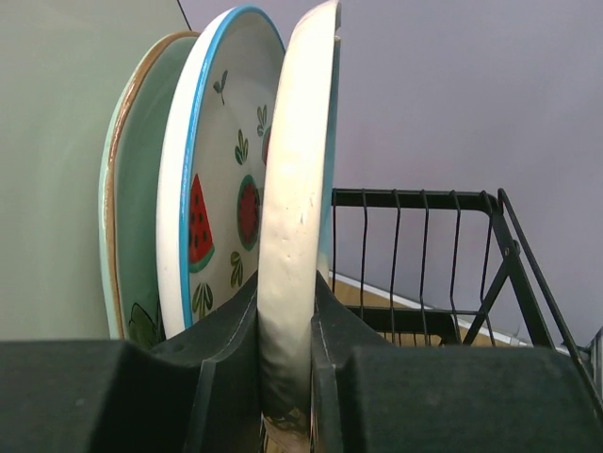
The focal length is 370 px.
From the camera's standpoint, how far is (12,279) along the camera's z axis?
10.8 centimetres

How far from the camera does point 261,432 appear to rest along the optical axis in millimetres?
102

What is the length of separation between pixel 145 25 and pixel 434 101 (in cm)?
29.8

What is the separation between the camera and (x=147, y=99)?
123 mm

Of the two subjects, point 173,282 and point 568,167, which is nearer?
point 173,282

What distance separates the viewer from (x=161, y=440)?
1.68 inches

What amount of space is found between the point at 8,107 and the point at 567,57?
383 mm

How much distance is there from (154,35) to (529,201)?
0.39 m

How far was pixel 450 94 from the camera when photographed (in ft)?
1.20

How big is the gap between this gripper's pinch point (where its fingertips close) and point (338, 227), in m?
0.39

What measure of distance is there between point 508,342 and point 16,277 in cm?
52.0

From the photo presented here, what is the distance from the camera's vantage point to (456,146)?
15.64 inches

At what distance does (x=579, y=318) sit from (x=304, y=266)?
0.51 m

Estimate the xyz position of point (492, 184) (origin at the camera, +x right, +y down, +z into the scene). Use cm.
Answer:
(20.8, -5.1, 40.5)

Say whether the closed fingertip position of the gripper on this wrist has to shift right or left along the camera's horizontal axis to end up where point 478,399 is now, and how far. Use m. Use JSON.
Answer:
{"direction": "right", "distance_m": 0.021}

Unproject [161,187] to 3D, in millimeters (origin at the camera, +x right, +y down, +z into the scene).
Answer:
(-39, -12, 100)

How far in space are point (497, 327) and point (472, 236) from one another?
150 mm

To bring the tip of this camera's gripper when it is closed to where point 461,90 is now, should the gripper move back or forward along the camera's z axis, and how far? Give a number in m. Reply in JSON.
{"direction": "forward", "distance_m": 0.210}

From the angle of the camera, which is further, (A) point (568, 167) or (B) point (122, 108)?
(A) point (568, 167)

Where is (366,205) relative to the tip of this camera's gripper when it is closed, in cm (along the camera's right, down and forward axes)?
(5.5, -3.9, 14.3)

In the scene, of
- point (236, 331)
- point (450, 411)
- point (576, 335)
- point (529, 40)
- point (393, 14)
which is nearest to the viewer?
point (450, 411)

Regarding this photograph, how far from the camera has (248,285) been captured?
12.1 cm

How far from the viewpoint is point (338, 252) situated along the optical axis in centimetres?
55.1

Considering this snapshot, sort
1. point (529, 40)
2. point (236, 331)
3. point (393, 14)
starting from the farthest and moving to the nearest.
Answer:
point (393, 14), point (529, 40), point (236, 331)

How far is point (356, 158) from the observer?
46.6cm

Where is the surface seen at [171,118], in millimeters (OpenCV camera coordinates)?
(-38, -32, 106)
